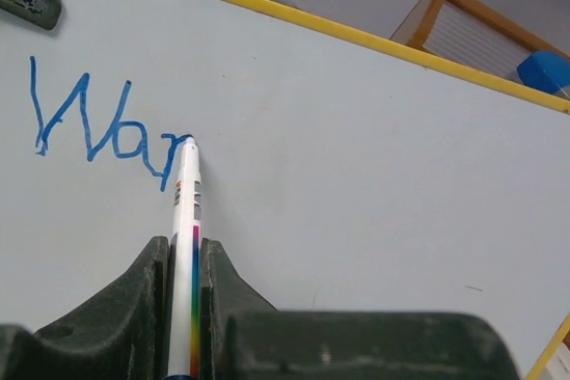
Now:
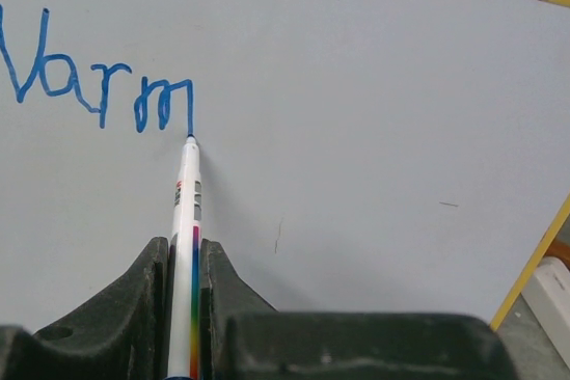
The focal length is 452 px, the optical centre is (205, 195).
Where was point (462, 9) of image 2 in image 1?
[496, 112]
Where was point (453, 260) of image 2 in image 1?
hidden
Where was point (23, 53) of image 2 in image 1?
[101, 117]
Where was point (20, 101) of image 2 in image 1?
[90, 159]
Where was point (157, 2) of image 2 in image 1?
[229, 84]
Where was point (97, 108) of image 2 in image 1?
[160, 172]
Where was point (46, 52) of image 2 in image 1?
[122, 118]
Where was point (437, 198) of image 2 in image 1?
[464, 278]
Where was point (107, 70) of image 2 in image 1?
[175, 139]
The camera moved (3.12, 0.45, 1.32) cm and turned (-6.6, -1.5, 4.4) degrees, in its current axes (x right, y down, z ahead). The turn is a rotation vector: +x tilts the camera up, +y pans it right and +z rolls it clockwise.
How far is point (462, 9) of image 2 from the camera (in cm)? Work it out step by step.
In image 1: (496, 112)
Lens distortion: small
Without the rotation = (496, 112) rotated by (6.6, 1.5, -4.4) degrees = (513, 31)
Disparity in x = 513 - 462 = 51 px
Pixels from centre = 513 - 205 = 308 px
Depth = (focal length * move right - pixels from centre * move ahead) / disparity = (452 * 3.12 - 308 * 1.32) / 51 = (1410.24 - 406.56) / 51 = 1003.68 / 51 = 19.7 cm
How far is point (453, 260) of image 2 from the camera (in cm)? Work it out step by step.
In image 1: hidden, so can't triangulate
Depth by eye ≈ 25.1 cm
